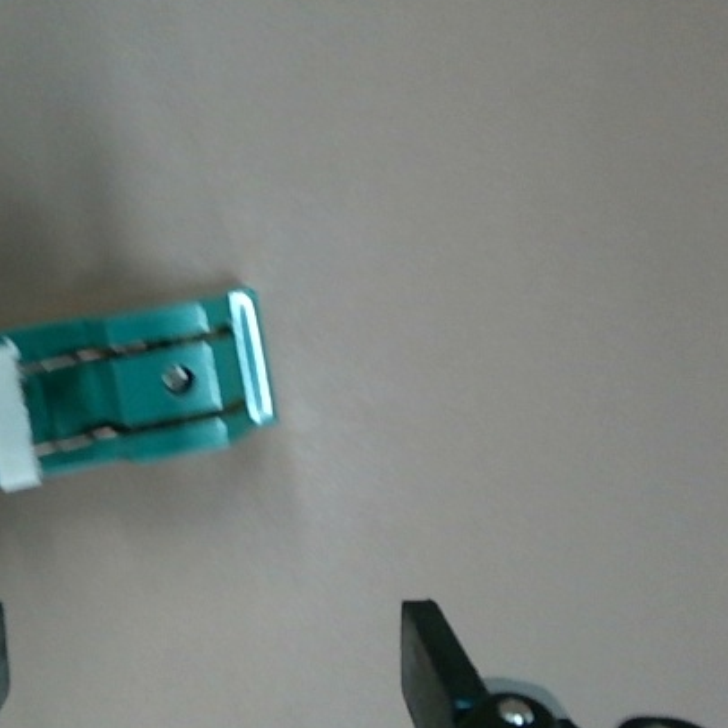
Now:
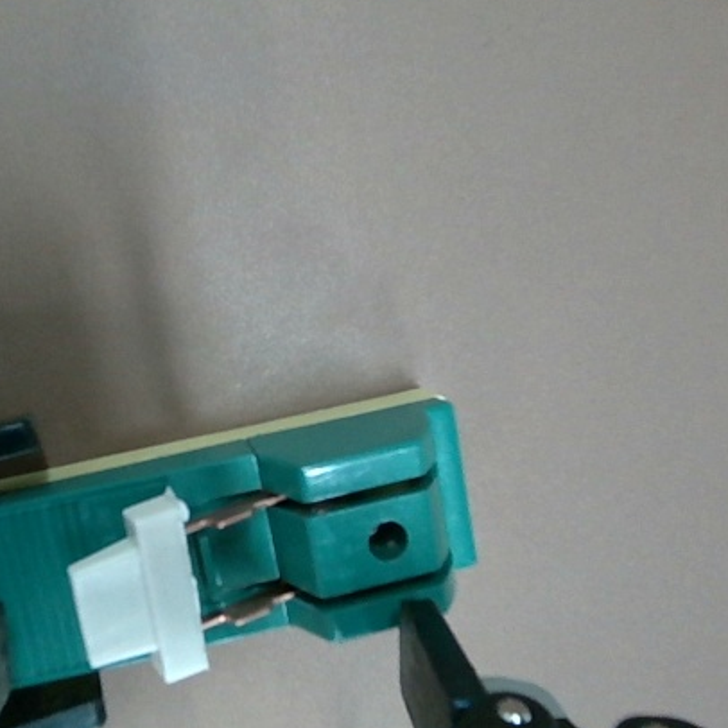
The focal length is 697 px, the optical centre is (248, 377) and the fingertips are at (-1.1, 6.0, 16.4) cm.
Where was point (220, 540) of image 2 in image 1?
[54, 385]
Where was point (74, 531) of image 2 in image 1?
out of view
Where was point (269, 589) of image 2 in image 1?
[93, 425]
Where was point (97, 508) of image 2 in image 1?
out of view
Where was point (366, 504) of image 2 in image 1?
[163, 353]
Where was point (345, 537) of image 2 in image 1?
[146, 378]
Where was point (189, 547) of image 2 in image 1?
[19, 381]
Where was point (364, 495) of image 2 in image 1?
[162, 346]
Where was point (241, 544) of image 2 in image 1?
[72, 390]
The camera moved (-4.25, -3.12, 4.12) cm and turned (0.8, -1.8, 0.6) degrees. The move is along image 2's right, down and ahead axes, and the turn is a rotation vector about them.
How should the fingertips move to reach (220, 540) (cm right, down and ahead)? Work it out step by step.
Match in image 1: (54, 385)
Lens distortion: small
Without the rotation = (54, 385) rotated by (-0.8, 1.8, -0.6) degrees = (77, 397)
Parallax in x = 77 − 220 = -143 px
Pixels from centre = 77 − 248 = -171 px
Depth = (focal length × move right − pixels from centre × move ahead) ÷ parallax = (697 × (-4.25) − (-171) × 4.12) ÷ (-143) = (-2962.25 − (-704.52)) ÷ (-143) = -2257.73 ÷ (-143) = 15.8 cm
Right of the camera = (x − centre x) × depth ÷ focal length = (220 − 248) × 15.8 ÷ 697 = -0.6 cm
Down from the camera = (y − centre y) × depth ÷ focal length = (540 − 377) × 15.8 ÷ 697 = 3.7 cm
From the fingertips = (right, down, depth) − fingertips = (-0.6, 3.7, 15.8) − (-1.1, 6.0, 16.4) = (0.5, -2.3, -0.6) cm
Is that point where the fingertips would close? no
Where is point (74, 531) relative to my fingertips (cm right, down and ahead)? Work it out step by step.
Match in image 1: out of view, so can't triangulate
Estimated depth ≈ 15.6 cm
Right of the camera = (x − centre x) × depth ÷ focal length = (74 − 248) × 15.6 ÷ 697 = -3.9 cm
Down from the camera = (y − centre y) × depth ÷ focal length = (531 − 377) × 15.6 ÷ 697 = 3.4 cm
From the fingertips = (right, down, depth) − fingertips = (-3.9, 3.4, 15.6) − (-1.1, 6.0, 16.4) = (-2.8, -2.6, -0.8) cm
Is that point where the fingertips would close? no
